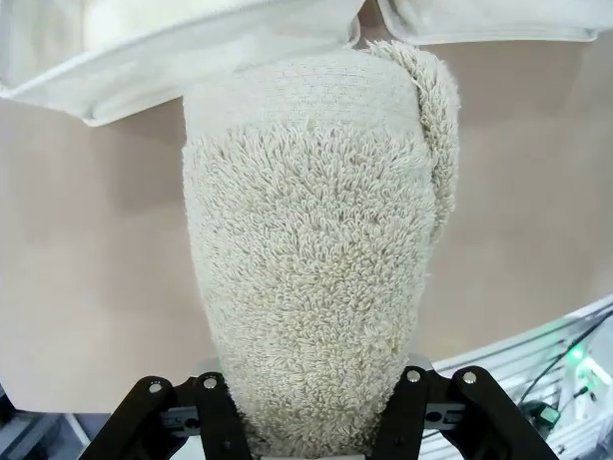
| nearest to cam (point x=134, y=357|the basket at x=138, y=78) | basket at x=138, y=78 |
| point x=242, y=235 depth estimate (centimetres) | 8.4 |
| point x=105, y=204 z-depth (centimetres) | 32.4 |
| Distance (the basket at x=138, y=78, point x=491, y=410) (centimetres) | 29.6 |
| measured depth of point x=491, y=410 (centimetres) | 8.5 |
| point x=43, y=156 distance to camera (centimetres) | 31.5 |
